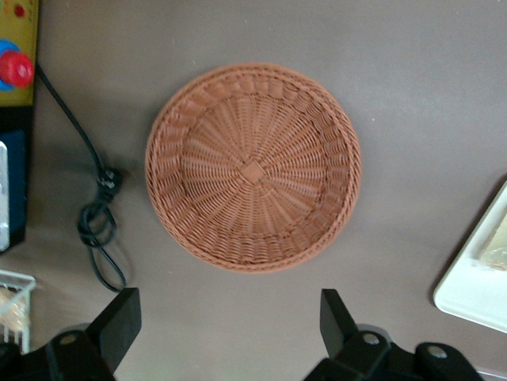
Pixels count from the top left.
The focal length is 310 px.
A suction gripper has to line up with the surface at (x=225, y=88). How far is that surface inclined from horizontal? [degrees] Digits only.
61
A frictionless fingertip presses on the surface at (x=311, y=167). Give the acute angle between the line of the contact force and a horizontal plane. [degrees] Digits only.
88
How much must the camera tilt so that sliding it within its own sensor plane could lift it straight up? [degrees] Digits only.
73
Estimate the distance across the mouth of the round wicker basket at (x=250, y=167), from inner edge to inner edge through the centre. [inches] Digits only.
10.8
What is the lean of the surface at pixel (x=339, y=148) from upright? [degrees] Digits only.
29
